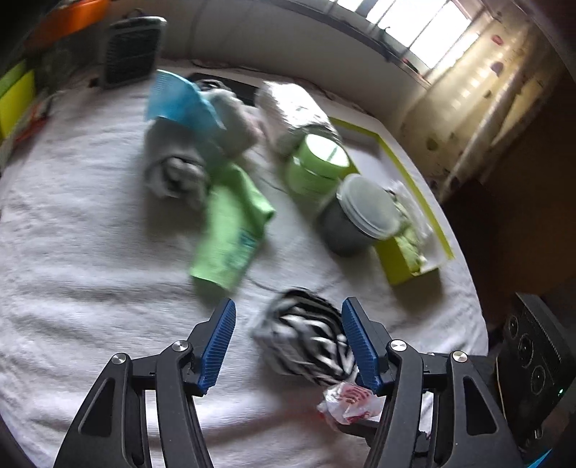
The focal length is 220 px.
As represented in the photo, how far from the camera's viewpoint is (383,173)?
1.189ft

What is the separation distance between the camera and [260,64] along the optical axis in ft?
1.42

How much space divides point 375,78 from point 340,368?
2.429 feet

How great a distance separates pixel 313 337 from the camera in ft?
0.45

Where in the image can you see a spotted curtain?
(497, 83)

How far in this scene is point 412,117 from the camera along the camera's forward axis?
59.6 centimetres

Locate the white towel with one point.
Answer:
(90,259)

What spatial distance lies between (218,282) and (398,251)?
0.613 ft

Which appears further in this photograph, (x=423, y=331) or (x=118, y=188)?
(x=423, y=331)

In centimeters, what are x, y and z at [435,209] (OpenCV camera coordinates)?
(32.7, -7.8, 40.6)

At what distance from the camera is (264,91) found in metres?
0.26

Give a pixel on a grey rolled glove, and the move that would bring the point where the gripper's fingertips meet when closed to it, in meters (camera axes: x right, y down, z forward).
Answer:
[173,162], offset (-0.088, -0.099, 0.018)

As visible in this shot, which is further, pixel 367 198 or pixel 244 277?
pixel 367 198

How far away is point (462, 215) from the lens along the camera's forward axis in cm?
62.6

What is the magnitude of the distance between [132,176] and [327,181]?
19.9 centimetres

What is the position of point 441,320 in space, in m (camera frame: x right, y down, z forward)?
(0.224, 0.110, 0.252)

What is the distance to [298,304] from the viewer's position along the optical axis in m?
0.16

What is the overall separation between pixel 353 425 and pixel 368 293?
140mm

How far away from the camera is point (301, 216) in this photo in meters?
0.23

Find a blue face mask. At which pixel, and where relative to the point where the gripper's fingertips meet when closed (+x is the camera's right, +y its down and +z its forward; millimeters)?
(180, 99), offset (-94, -164, 19)

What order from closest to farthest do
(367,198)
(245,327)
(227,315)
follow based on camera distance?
(227,315) → (245,327) → (367,198)
